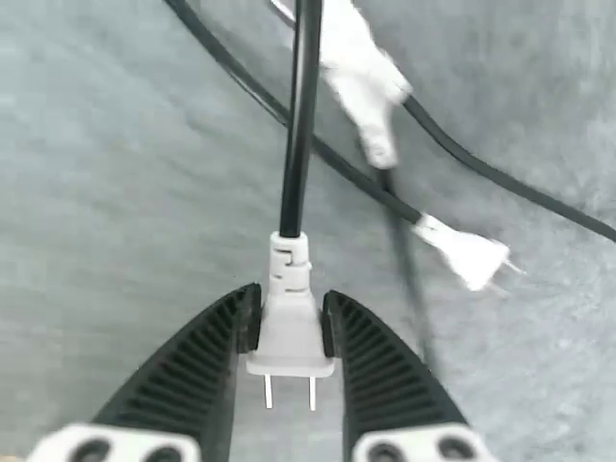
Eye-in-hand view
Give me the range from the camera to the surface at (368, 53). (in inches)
It's 6.5 in away.
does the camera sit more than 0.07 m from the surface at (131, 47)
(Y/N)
Y.
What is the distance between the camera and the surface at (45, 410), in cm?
Close to 19.2 cm.
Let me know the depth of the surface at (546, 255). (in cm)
Approximately 20.4 cm.
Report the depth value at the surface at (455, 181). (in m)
About 0.186 m from the camera.
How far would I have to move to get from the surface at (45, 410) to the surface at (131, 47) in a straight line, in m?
Somewhere around 0.159 m.
